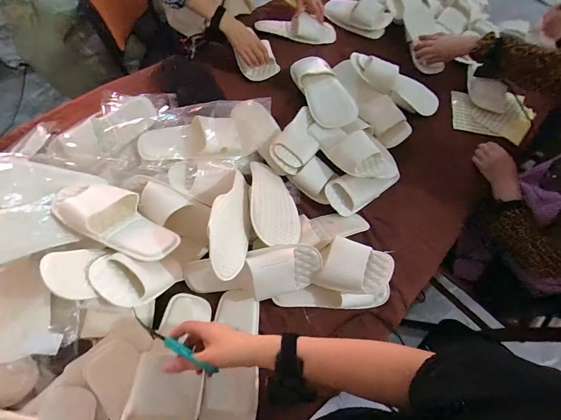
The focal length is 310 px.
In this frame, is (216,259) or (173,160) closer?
(216,259)

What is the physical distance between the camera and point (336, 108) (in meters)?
0.83

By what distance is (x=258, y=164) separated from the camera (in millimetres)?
768

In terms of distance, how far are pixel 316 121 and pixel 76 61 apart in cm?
116.5

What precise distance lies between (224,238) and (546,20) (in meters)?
1.73

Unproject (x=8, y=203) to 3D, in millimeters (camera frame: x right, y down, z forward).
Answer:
(-493, -12, 571)

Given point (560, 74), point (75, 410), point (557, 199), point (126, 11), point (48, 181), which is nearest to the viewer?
point (75, 410)

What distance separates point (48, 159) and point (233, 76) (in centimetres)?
55.8

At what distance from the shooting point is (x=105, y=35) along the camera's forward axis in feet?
4.22

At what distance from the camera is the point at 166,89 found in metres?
0.96

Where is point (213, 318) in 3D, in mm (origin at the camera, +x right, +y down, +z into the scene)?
(-138, 224, 650)

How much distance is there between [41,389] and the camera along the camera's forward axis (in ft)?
1.72

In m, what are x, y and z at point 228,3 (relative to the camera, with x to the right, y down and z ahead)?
(-0.167, -0.670, 1.021)

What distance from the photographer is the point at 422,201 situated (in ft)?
2.87

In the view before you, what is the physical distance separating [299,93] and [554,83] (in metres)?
0.78

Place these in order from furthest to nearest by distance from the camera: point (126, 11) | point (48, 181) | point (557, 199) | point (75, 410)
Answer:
point (126, 11), point (557, 199), point (48, 181), point (75, 410)

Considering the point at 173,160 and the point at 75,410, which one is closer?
the point at 75,410

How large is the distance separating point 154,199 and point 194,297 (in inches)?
8.52

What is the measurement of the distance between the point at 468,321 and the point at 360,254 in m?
0.98

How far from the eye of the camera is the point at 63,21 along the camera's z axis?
1.25m

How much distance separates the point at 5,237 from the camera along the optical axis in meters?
0.56

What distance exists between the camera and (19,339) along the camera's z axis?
1.714 feet

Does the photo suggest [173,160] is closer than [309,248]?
No
